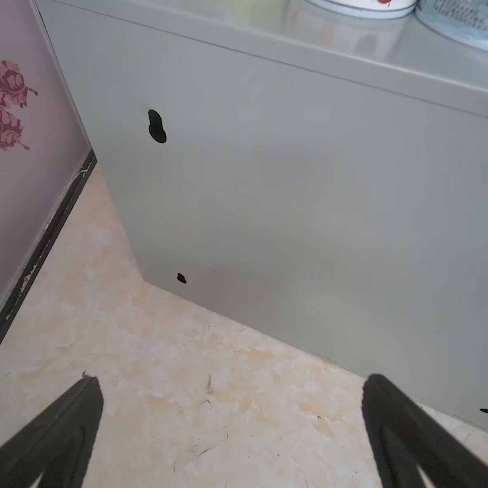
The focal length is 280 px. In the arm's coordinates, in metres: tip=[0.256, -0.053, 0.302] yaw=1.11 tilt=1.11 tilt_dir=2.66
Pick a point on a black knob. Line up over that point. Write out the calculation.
Black knob: at (157, 131)
Spot straight below the gripper: (217, 441)
Offset right in the image ≈ -0.047 m
Offset up in the image ≈ 0.160 m
Image right, in the arm's axes = (cos(yaw), sin(yaw)) = (cos(1.11), sin(1.11)) = (0.445, 0.896)
Image up, in the arm's axes = (-sin(yaw), cos(yaw)) = (-0.896, 0.445)
Move = offset right · image right + offset up · image up = -0.047 · (0.445, 0.896) + 0.160 · (-0.896, 0.445) = (-0.164, 0.029) m
Target = tip + move = (0.256, -0.053) + (-0.164, 0.029) = (0.092, -0.024) m
Distance to move = √((-0.164)² + 0.029²) = 0.167 m
Lined up before moving (within 0.02 m)? 0.167 ≥ 0.02, so no
